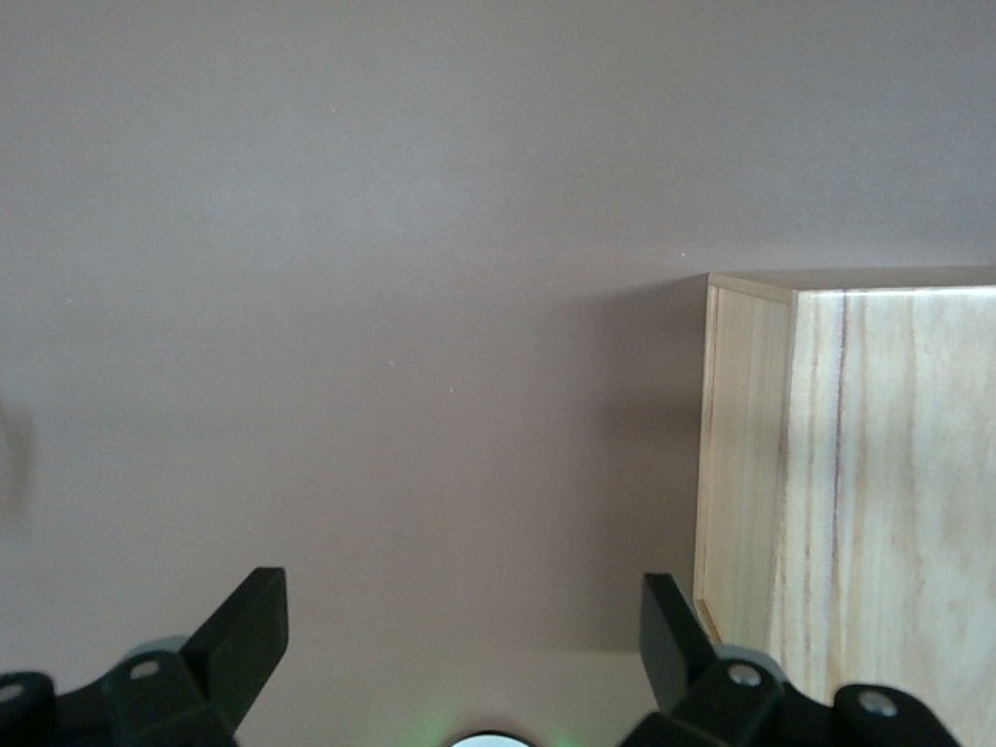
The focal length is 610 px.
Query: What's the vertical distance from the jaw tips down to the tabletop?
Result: The drop is 17.5 in.
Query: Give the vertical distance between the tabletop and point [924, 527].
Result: It's 8.3 in up.
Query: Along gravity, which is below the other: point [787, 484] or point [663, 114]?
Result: It's point [663, 114].
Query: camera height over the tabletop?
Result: It's 23.3 in up.
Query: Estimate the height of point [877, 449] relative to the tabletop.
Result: Its height is 8.3 in.
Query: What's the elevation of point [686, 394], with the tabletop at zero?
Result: Its height is 0.0 in.
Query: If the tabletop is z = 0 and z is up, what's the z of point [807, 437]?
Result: It's 8.4 in up.
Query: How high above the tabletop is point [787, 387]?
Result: It's 8.2 in up.
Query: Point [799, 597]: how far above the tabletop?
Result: Its height is 8.4 in.
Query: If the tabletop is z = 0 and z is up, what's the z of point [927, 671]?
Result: It's 8.3 in up.
